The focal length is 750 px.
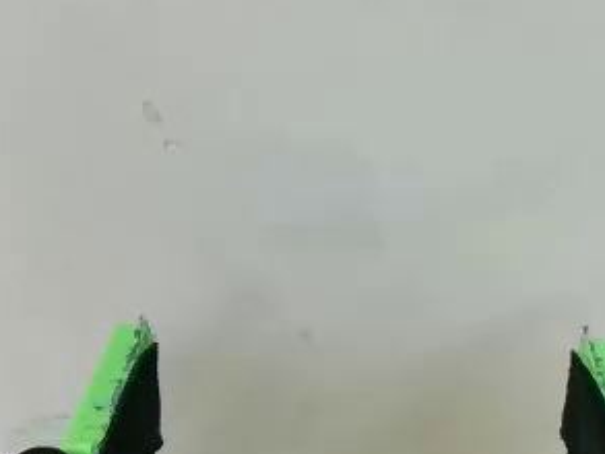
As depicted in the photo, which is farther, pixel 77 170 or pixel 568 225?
pixel 77 170

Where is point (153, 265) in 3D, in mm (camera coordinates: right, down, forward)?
(-51, 13, 254)

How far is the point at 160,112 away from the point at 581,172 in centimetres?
14.4

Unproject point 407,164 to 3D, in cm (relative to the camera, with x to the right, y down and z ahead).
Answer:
(3.4, -2.0, 24.0)

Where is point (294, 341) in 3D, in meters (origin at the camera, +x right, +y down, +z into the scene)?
(-0.003, 0.038, 0.245)

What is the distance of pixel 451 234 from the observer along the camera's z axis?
0.237 m

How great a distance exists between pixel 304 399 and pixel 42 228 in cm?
11.2

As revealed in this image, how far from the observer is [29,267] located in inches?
10.36

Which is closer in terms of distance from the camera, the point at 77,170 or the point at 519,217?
the point at 519,217

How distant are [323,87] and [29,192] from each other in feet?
0.375

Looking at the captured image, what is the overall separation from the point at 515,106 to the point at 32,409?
20.3 centimetres

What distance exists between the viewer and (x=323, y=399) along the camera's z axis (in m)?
0.243

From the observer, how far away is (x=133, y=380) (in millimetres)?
124

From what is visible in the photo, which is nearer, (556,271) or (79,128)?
(556,271)

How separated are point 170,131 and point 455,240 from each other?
10.3 centimetres

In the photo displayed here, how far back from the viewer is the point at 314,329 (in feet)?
0.800

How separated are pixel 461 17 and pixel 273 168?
0.080 m

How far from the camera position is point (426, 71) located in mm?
239

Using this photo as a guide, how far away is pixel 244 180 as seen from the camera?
0.249 meters

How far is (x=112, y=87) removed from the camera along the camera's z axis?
0.850 feet

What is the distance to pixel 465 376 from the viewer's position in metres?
0.235
